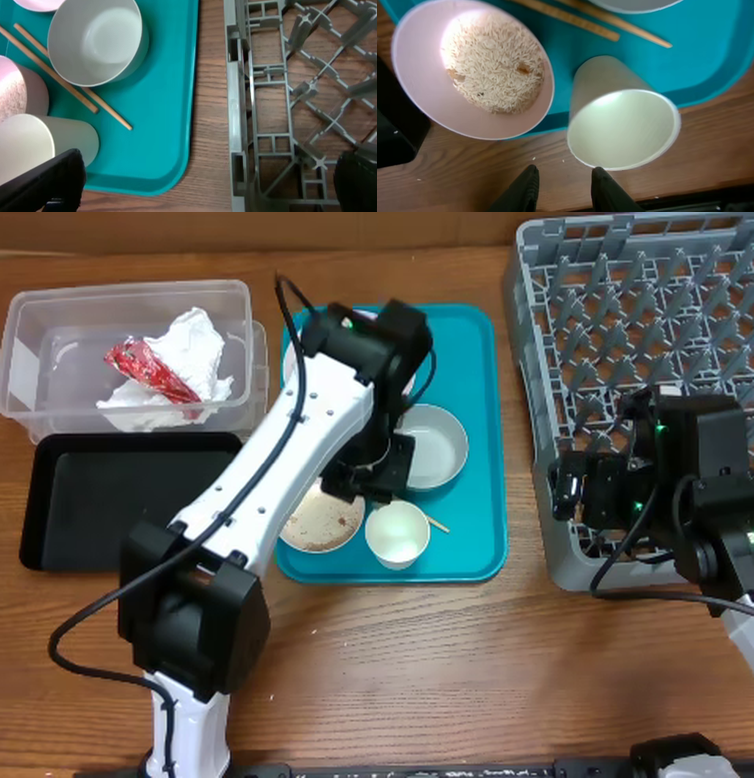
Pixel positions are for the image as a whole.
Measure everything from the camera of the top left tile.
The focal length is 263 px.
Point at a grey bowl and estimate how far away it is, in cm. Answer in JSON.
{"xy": [97, 32], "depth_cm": 33.8}
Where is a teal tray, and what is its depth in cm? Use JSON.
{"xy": [170, 85], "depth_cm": 31.0}
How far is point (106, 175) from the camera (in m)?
0.308
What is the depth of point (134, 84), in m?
0.321
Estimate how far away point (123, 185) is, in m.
0.292
